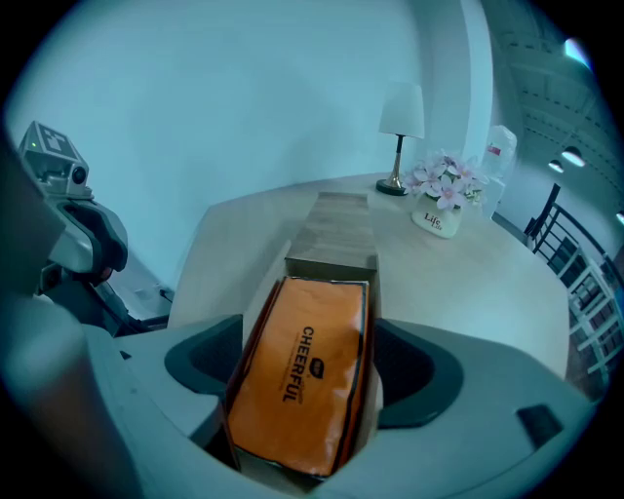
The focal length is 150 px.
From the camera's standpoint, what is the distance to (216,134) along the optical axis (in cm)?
39.2

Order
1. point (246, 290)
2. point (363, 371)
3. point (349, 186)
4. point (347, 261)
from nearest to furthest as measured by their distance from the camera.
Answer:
point (363, 371) < point (347, 261) < point (246, 290) < point (349, 186)

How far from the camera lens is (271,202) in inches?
19.19

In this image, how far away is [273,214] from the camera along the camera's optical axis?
1.361 ft

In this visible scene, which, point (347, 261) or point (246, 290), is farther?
point (246, 290)

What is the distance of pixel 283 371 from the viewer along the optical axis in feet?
0.269

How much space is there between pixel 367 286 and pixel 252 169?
59.2cm

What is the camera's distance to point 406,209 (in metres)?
0.398

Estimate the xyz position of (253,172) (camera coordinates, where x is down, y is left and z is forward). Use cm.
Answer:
(-30.1, 22.6, 52.9)

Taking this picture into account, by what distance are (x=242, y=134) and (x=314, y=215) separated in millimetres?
475

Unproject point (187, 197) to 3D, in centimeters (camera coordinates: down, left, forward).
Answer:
(-20.4, 48.8, 47.2)

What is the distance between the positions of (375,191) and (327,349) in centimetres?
55.9

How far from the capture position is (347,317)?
0.368 feet

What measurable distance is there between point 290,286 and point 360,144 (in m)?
0.748

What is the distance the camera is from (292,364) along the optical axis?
86 millimetres

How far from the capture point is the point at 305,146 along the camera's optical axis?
53.6cm

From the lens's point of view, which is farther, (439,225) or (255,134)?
(255,134)
